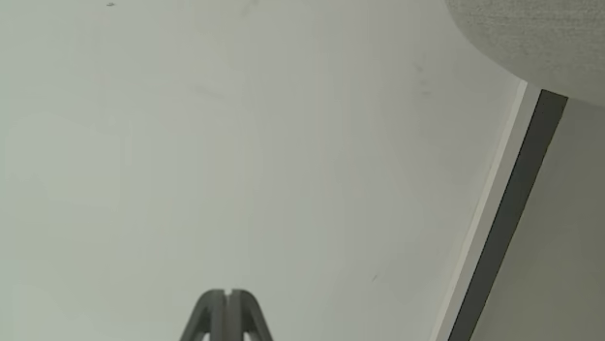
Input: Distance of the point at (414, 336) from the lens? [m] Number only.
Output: 0.792
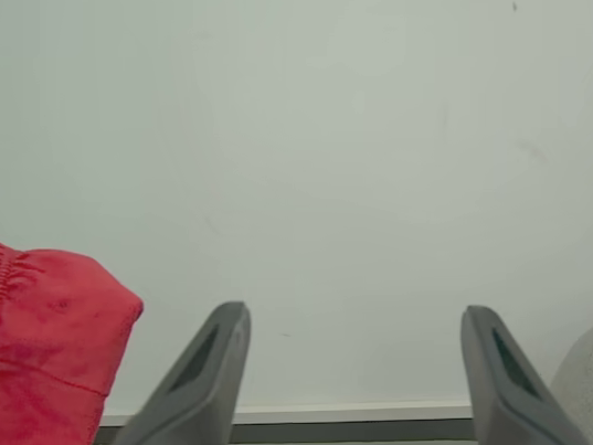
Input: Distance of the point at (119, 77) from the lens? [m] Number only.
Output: 0.725
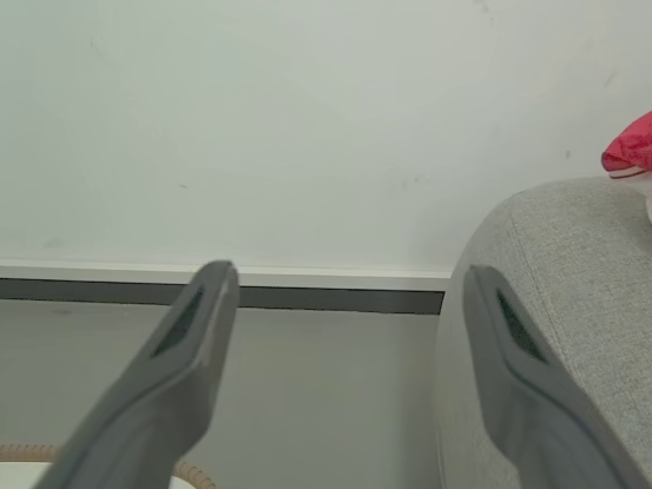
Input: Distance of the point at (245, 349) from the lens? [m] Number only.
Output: 0.784
